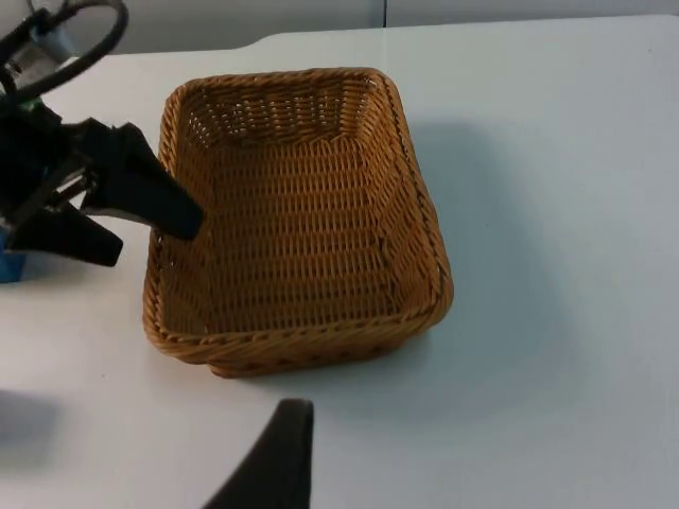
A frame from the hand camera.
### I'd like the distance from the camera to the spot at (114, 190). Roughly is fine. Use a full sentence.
The spot at (114, 190) appears at a camera distance of 35 cm.

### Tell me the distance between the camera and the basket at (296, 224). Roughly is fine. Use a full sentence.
The z-distance from the camera to the basket at (296, 224) is 54 cm.

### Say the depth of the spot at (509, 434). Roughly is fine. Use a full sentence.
The estimated depth of the spot at (509, 434) from the camera is 41 cm.

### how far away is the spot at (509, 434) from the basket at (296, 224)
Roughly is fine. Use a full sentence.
In the real scene, the basket at (296, 224) and the spot at (509, 434) are separated by 24 cm, point to point.

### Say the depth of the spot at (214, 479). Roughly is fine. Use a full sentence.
From the lens, the spot at (214, 479) is about 40 cm away.

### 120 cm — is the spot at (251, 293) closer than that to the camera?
Yes.

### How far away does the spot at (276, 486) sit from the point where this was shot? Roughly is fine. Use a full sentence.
Relative to the camera, the spot at (276, 486) sits at a depth of 8 cm.

